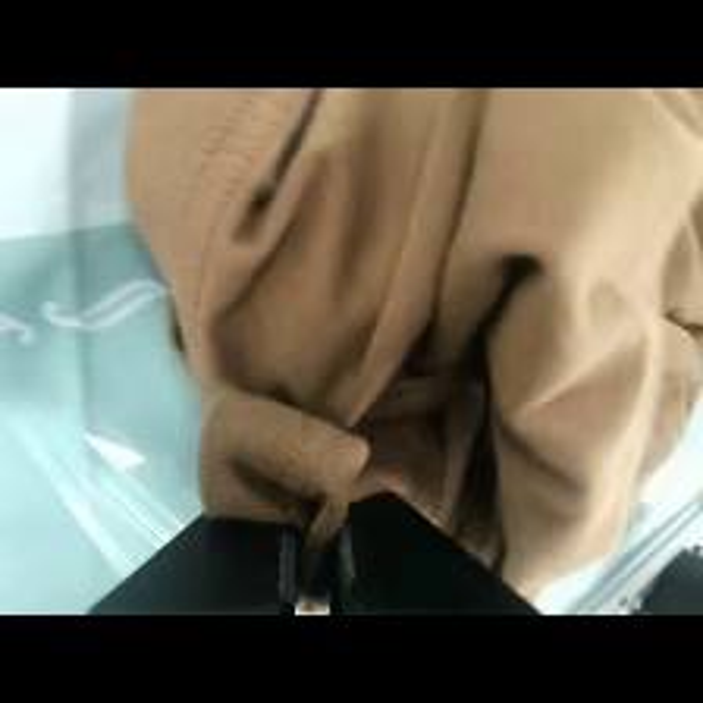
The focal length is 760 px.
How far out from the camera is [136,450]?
19.4 cm

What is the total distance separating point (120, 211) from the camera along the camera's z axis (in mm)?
165

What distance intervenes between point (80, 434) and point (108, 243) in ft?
0.15

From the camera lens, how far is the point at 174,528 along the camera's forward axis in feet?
0.70

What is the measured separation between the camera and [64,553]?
0.19 m

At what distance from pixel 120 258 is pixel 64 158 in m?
0.03

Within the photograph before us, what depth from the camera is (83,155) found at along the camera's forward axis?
154 millimetres

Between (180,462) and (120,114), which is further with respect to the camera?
(180,462)

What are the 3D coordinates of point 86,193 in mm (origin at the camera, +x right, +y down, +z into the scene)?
(-50, -36, 158)

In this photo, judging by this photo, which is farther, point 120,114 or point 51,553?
point 51,553

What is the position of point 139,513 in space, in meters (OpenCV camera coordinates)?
(-0.050, 0.040, 0.202)

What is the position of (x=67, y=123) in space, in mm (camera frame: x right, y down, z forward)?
(-51, -47, 149)

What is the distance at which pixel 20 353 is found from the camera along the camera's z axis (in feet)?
0.53

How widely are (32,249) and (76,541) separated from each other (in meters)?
0.08

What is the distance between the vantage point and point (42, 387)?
0.17 m

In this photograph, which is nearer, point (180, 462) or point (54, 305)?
point (54, 305)

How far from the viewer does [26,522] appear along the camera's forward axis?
0.586 feet

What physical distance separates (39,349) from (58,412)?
0.056 feet

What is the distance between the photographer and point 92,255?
0.538 ft

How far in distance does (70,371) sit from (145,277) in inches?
1.09

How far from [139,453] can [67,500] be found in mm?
21
